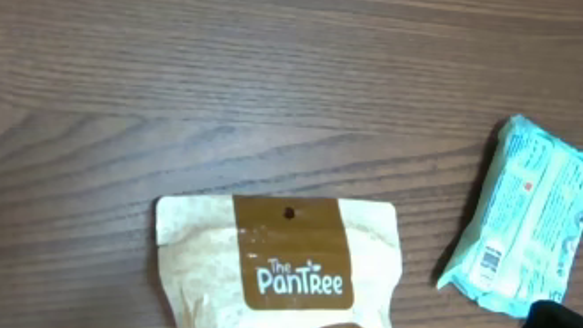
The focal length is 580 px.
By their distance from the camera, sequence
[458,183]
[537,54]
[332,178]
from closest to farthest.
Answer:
1. [332,178]
2. [458,183]
3. [537,54]

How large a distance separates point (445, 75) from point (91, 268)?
0.264 metres

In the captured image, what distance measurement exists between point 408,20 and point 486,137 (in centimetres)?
9.7

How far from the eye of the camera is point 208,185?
1.128 feet

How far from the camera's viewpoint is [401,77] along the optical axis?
394 mm

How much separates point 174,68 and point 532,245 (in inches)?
9.86

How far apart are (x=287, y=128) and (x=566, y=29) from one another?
0.236 metres

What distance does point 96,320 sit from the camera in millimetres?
316

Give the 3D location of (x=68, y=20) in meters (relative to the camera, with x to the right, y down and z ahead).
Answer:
(-0.133, -0.085, 0.327)

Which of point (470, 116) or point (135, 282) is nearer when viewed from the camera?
point (135, 282)

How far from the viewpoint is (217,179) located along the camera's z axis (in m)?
0.346

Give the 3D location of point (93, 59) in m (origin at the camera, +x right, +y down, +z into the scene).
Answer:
(-0.118, -0.062, 0.329)

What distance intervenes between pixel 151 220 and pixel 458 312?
20.6 cm

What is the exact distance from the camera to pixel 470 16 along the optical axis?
417mm

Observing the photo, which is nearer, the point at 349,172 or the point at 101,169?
the point at 101,169

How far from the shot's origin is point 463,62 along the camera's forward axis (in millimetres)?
411

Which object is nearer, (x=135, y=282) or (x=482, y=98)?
(x=135, y=282)

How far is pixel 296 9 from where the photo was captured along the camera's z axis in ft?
1.230

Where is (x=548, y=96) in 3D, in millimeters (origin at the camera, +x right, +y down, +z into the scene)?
(185, -50, 430)

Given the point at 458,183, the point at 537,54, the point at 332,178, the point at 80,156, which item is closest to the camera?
the point at 80,156

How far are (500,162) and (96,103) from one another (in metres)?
0.258

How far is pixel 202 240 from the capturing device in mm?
313

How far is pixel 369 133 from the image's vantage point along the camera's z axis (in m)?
0.382
